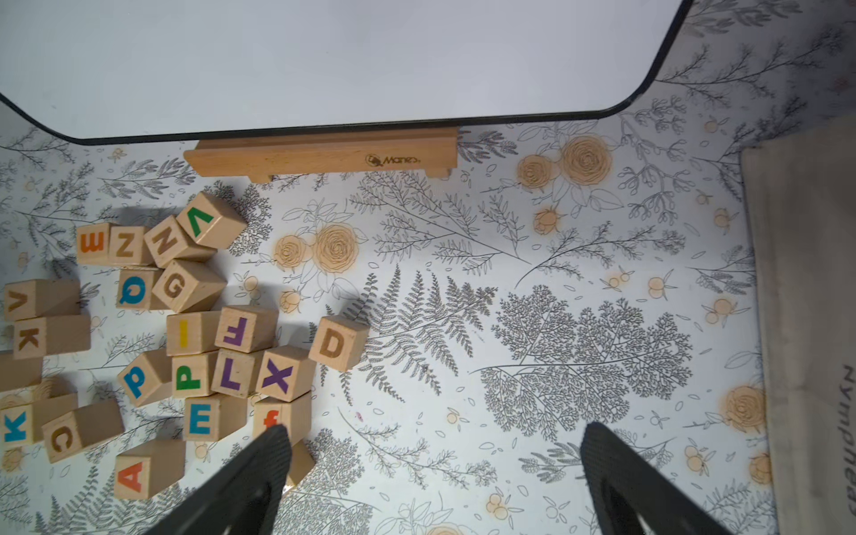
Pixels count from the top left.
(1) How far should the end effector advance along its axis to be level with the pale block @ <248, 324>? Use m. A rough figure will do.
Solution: 0.12
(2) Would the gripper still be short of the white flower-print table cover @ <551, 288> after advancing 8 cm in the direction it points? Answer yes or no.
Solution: yes
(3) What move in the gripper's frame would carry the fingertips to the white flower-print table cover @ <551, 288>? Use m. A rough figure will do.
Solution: 0.09 to the right / 0.03 down / 0.14 forward
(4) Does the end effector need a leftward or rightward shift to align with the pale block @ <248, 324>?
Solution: left
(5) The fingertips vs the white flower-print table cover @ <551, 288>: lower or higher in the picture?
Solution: lower
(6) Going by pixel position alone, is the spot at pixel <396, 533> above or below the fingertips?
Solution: below
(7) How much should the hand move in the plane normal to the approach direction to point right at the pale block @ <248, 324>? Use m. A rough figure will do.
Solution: 0.14 to the left / 0.05 down
